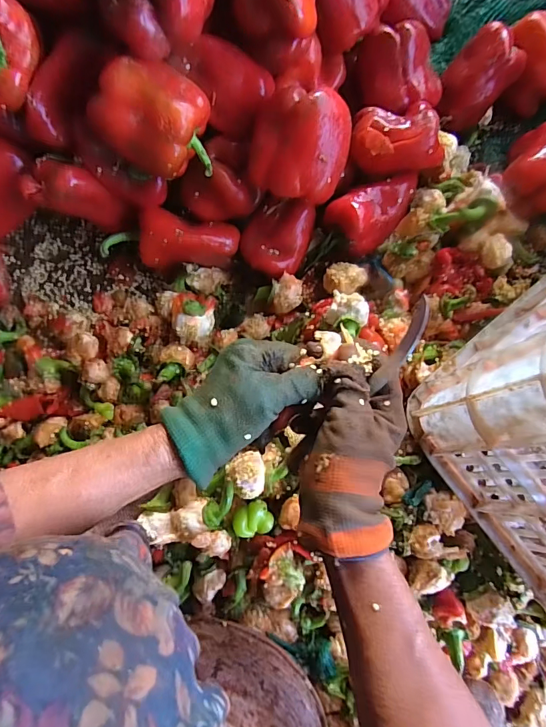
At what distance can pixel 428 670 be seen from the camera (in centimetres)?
24.1

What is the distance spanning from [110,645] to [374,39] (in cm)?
50.8

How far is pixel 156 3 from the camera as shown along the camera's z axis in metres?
0.297

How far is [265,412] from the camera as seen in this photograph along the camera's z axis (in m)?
0.273

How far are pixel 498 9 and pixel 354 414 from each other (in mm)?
491

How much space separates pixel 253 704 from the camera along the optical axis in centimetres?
33.0

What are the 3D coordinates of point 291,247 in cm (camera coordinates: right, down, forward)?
(2.1, -13.1, 46.9)

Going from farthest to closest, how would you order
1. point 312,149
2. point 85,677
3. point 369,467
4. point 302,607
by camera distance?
1. point 302,607
2. point 312,149
3. point 369,467
4. point 85,677

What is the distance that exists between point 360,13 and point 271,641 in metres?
0.599

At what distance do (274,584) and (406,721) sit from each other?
181 mm

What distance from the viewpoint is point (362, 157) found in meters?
0.424

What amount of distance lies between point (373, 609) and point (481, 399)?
0.174 metres

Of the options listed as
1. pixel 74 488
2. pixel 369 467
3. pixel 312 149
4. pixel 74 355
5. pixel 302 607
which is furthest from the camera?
pixel 74 355

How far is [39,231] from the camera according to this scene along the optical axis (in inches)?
19.31

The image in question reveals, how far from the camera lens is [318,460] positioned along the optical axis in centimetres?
27.9

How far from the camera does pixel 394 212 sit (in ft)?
1.467

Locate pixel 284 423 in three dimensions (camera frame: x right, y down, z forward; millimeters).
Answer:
(9, 46, 314)

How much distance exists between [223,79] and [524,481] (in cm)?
42.4

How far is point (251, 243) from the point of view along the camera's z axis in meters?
0.465

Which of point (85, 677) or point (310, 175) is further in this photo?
point (310, 175)

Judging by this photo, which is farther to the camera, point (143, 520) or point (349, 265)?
point (349, 265)

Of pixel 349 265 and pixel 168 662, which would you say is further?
pixel 349 265

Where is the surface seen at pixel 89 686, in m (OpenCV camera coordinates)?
(-0.050, 0.088, 0.113)
